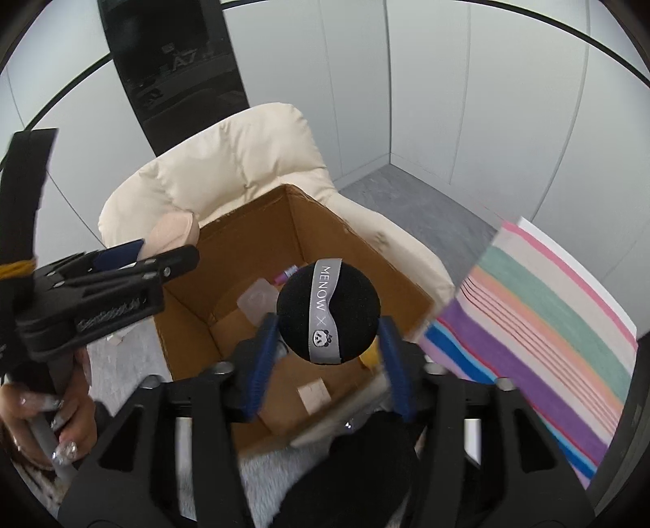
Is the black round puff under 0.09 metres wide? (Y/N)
Y.
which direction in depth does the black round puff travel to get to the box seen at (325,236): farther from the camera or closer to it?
farther
